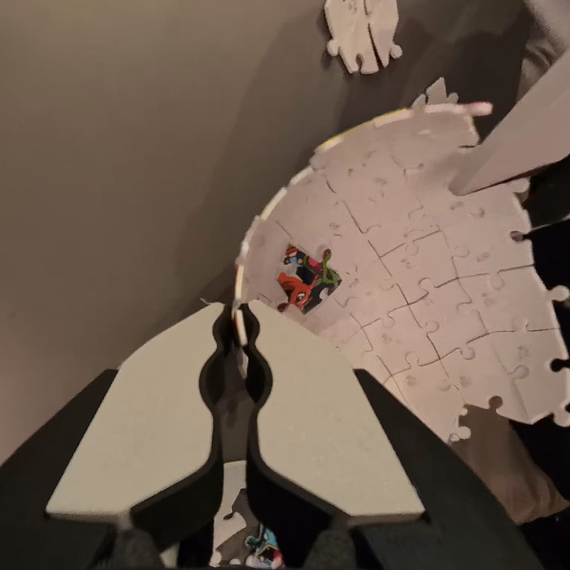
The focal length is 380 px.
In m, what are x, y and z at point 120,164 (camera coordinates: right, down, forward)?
(-0.058, -0.041, 0.133)

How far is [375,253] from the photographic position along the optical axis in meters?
0.18

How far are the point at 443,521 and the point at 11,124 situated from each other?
149 mm

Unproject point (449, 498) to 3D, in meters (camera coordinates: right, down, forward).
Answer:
(0.028, 0.037, 0.065)

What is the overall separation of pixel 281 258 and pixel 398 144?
0.06m

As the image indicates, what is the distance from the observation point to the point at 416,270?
178 mm

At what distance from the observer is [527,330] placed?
0.16 meters

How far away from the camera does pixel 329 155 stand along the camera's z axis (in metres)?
0.13

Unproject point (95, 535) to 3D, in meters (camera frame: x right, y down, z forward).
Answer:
(-0.030, 0.039, 0.052)

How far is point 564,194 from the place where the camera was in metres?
0.16

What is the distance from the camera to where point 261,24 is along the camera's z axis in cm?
16.3

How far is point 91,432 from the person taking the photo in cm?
6.9

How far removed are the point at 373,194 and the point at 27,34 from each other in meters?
0.12

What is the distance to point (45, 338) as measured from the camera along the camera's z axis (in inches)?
4.73

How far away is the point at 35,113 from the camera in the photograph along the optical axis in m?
0.12
